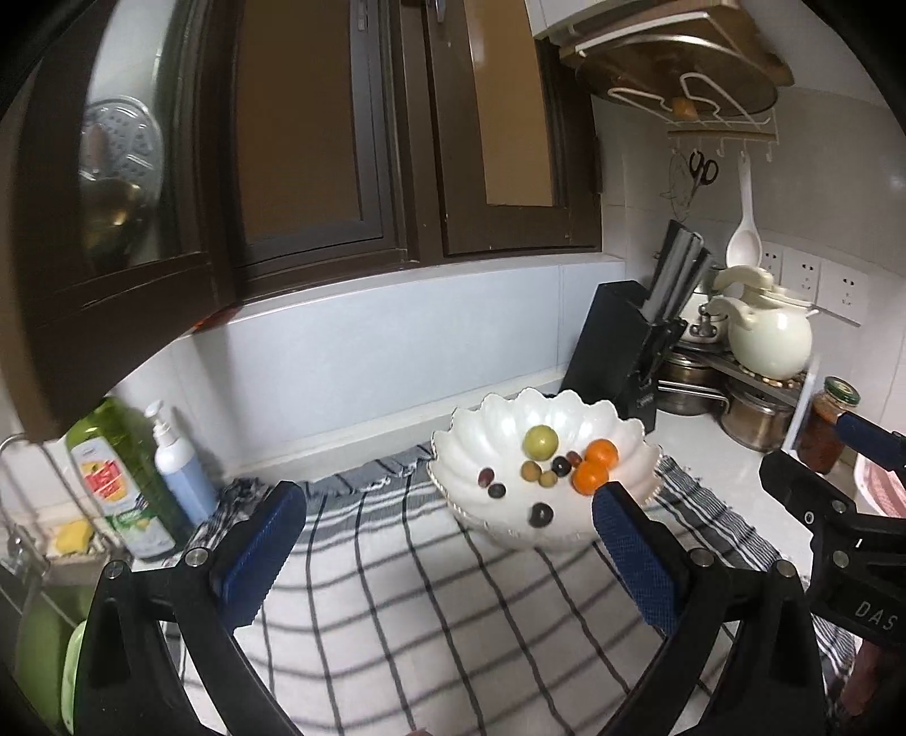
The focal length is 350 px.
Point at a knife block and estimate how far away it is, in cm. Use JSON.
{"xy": [615, 361], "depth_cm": 45.2}
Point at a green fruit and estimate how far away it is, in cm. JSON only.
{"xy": [539, 443], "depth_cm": 44.6}
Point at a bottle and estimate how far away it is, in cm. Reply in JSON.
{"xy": [177, 461], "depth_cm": 32.4}
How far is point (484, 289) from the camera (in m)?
0.49
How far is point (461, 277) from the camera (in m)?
0.47
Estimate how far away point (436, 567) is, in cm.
33.3
